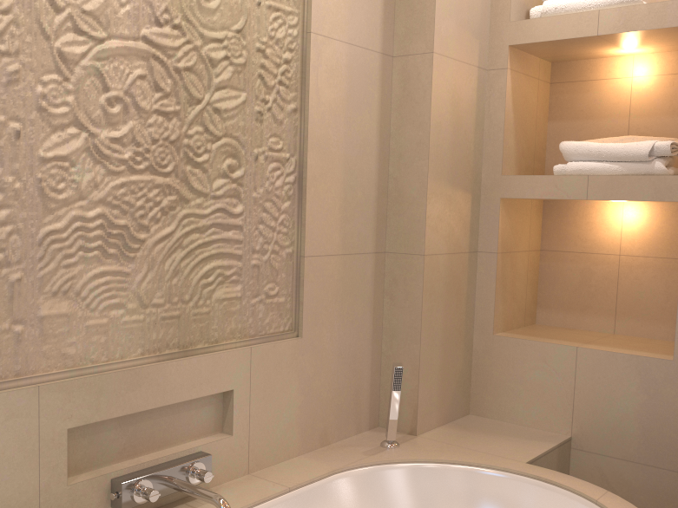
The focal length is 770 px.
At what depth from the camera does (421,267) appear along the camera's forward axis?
8.21 ft

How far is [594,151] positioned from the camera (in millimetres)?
2575

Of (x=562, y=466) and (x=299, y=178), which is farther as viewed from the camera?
(x=562, y=466)

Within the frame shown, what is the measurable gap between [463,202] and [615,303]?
723 millimetres

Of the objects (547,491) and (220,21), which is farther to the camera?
(547,491)

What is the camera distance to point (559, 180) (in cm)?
260

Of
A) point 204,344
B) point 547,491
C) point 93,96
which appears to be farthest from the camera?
point 547,491

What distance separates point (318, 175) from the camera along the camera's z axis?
2274 millimetres

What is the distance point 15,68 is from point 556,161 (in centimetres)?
208

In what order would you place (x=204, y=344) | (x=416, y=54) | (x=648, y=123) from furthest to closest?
1. (x=648, y=123)
2. (x=416, y=54)
3. (x=204, y=344)

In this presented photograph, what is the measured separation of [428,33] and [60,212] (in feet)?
4.43

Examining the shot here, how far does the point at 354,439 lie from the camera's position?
8.09 feet

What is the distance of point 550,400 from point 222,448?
1.20 meters

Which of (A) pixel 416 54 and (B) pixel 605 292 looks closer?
(A) pixel 416 54

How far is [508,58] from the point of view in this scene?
2.70m

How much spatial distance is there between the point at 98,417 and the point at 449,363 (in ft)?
4.40

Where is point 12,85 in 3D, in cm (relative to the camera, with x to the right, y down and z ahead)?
(-65, -34, 153)

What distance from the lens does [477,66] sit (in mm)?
2686

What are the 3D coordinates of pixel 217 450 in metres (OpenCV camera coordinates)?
(-0.32, 0.52, 2.01)

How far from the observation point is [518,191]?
269 cm

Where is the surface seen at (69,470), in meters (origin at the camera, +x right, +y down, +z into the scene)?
(-0.61, 0.49, 1.70)

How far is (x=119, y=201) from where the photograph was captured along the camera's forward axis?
1751 mm

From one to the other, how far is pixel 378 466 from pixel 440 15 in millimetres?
1416
